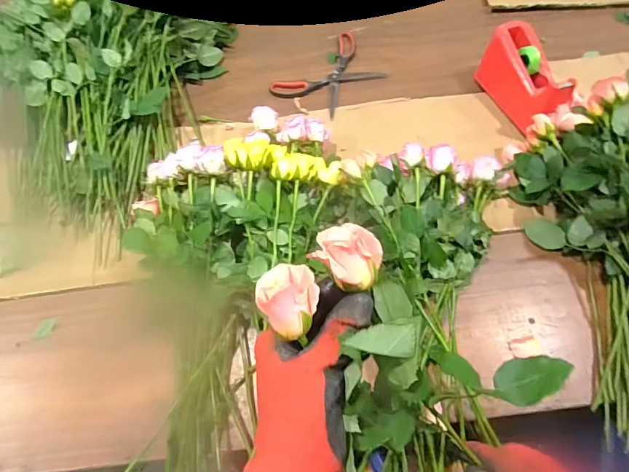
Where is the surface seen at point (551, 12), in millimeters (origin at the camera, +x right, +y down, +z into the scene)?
(568, -535, 974)

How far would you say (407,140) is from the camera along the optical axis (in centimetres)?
80.3

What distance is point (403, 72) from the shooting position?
92.0 cm

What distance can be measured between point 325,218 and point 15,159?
2.009 ft

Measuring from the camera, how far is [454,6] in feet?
3.205

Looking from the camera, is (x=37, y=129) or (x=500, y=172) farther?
(x=37, y=129)

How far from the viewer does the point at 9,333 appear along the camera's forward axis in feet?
2.156

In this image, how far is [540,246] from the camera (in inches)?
26.92

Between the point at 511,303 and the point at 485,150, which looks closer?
the point at 511,303

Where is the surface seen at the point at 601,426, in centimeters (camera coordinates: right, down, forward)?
(40.4, 26.8, 57.1)

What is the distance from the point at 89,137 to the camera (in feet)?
2.437

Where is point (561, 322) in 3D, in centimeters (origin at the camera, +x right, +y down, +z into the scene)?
(38.6, 13.5, 63.4)

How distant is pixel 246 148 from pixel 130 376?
0.383 meters

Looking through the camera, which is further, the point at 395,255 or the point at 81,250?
the point at 81,250

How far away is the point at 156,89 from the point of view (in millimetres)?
804

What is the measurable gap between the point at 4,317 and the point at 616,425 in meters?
0.953

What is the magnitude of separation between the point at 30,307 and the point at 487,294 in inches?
29.48

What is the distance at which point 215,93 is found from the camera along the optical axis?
2.902ft

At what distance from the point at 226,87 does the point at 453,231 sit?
22.94 inches

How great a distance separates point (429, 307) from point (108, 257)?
536mm

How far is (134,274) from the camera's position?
68.3 cm

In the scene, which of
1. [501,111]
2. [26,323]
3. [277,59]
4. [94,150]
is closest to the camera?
[26,323]

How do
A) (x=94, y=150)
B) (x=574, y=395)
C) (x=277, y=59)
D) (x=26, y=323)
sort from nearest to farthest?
(x=574, y=395)
(x=26, y=323)
(x=94, y=150)
(x=277, y=59)
